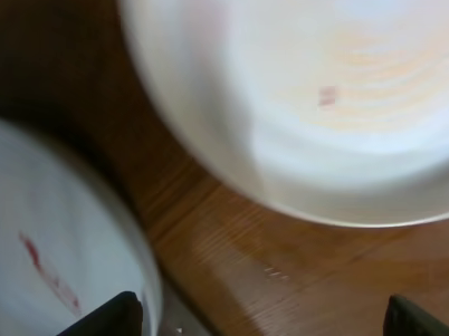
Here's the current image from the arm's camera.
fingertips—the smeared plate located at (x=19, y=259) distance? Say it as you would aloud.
twenty-two centimetres

